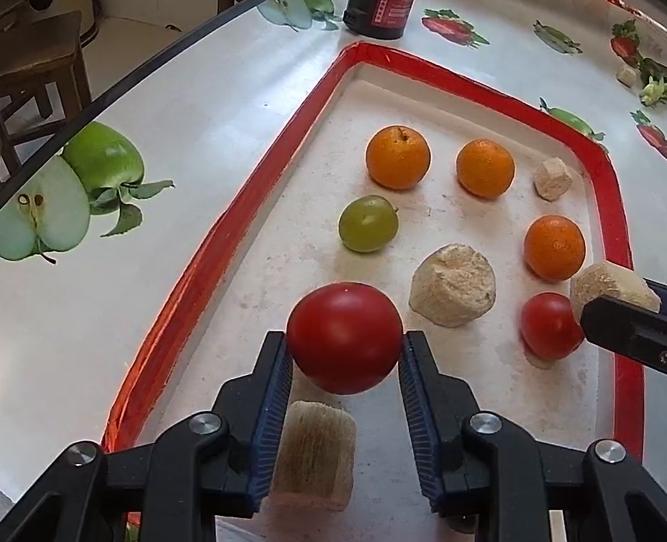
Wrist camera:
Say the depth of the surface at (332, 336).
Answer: about 11.0 cm
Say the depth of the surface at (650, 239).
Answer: about 26.2 cm
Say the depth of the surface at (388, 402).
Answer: about 16.8 cm
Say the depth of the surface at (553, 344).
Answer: about 17.4 cm
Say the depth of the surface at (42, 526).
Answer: about 5.1 cm
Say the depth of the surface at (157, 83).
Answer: about 21.8 cm
